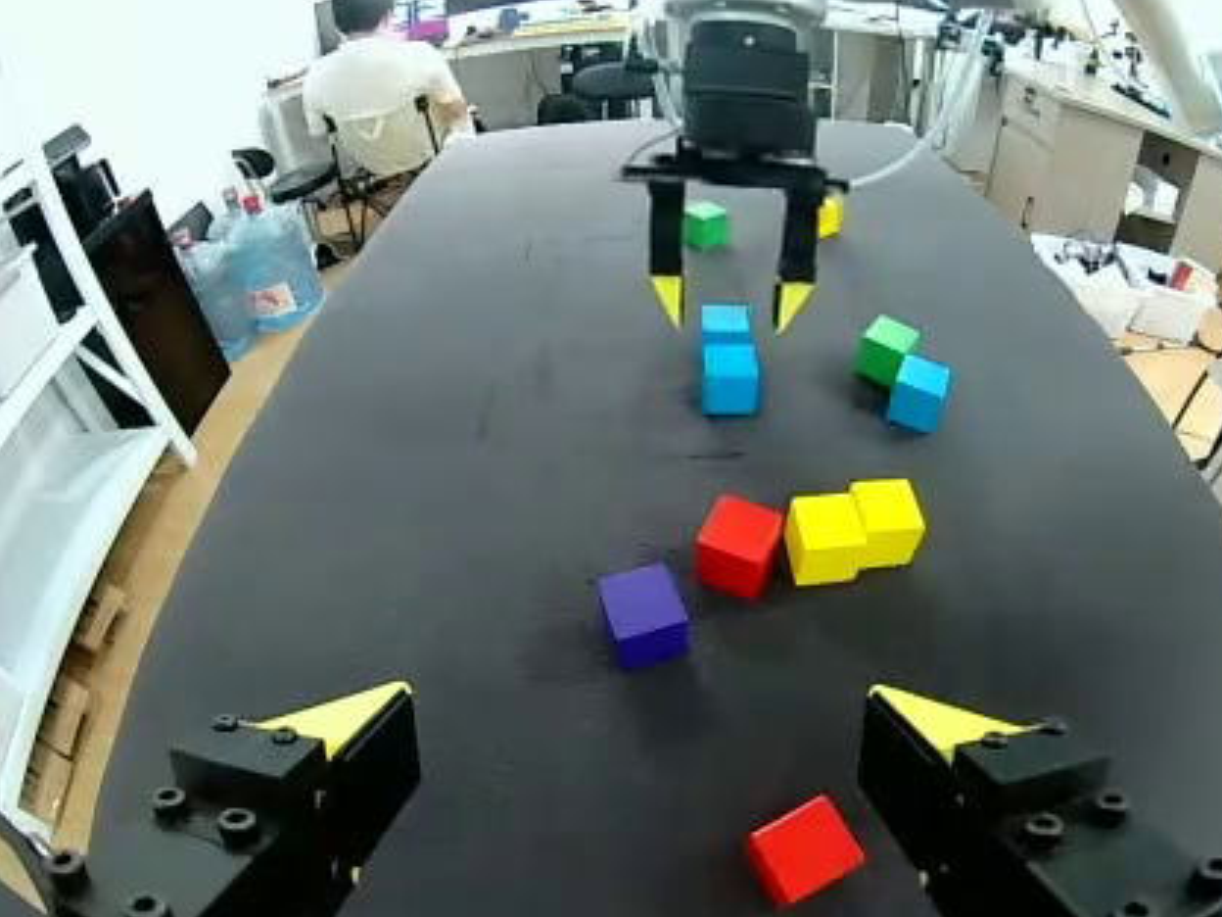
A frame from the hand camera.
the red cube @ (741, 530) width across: 3.3 centimetres
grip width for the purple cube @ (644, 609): 3.2 centimetres
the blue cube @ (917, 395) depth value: 33.0 centimetres
